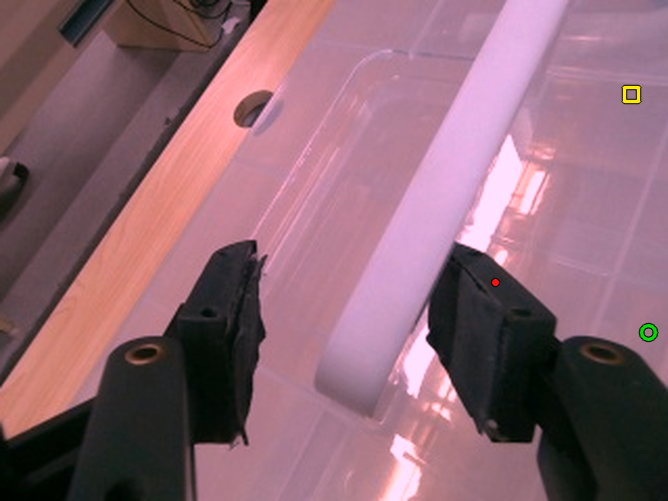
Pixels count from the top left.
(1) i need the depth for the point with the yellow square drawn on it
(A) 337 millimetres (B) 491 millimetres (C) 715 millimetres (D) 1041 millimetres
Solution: (A) 337 millimetres
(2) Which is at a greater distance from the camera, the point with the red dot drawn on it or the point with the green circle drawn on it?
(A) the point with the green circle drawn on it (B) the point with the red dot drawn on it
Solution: (A) the point with the green circle drawn on it
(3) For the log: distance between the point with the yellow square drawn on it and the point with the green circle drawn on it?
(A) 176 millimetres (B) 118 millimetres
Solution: (A) 176 millimetres
